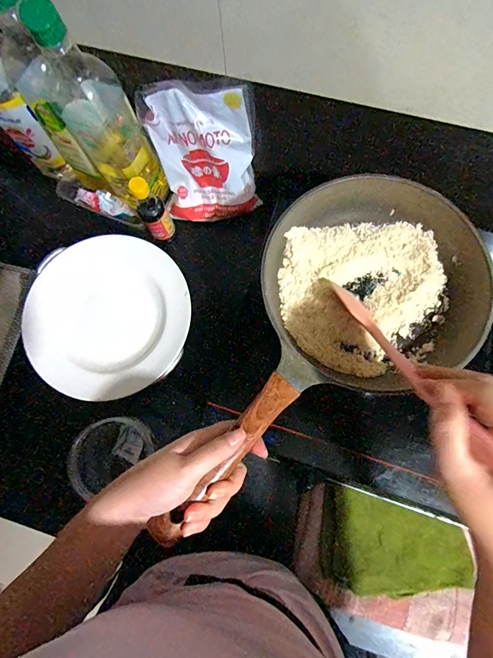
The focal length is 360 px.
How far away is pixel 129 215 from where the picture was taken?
23.13 inches

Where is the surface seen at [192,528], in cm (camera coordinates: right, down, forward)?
(-4.5, 16.6, 30.0)

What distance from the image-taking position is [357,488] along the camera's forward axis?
0.47 meters

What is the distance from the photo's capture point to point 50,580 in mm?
287

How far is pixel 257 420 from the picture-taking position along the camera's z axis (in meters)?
0.33

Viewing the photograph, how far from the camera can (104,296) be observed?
1.601 ft

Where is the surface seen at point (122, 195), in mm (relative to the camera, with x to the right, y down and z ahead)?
(-204, -219, 593)

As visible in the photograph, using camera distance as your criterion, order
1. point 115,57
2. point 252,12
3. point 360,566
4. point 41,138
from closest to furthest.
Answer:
point 252,12 → point 115,57 → point 360,566 → point 41,138

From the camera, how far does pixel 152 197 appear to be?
513 millimetres

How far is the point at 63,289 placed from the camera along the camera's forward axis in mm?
482

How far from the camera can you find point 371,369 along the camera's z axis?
40.9cm

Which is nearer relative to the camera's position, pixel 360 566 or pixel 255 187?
pixel 360 566

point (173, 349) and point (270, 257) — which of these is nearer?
point (270, 257)

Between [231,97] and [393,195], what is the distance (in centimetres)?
22.8

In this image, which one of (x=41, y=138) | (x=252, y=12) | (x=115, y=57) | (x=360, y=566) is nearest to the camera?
(x=252, y=12)

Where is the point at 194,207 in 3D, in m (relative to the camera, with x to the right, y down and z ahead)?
(-0.084, -0.194, 0.577)

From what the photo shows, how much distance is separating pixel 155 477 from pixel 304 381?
160 mm

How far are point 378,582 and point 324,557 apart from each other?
2.79 inches

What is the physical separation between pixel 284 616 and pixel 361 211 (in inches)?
17.52

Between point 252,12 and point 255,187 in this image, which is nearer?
point 252,12

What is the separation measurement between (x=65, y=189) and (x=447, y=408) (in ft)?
2.24

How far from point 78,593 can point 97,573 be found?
20 mm

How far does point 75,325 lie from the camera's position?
475 mm
